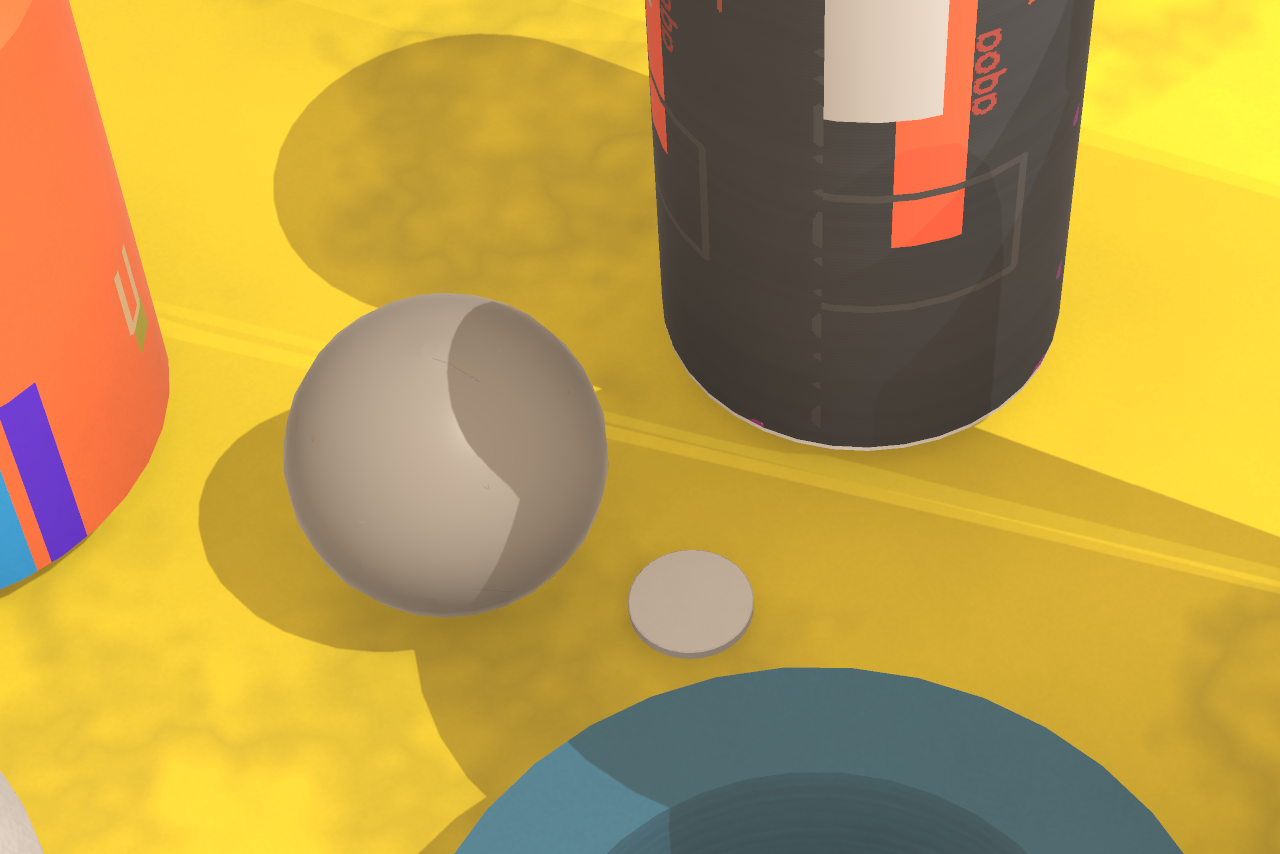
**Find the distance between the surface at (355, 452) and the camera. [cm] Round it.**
~39 cm

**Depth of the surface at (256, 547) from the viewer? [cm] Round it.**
~44 cm

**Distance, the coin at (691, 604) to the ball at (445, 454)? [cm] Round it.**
~5 cm

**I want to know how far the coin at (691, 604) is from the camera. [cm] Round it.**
~42 cm

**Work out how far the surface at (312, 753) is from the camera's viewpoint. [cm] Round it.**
~41 cm

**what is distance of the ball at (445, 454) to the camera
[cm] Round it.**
~39 cm

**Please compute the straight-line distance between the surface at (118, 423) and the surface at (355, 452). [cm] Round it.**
~5 cm

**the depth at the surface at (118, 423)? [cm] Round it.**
~43 cm

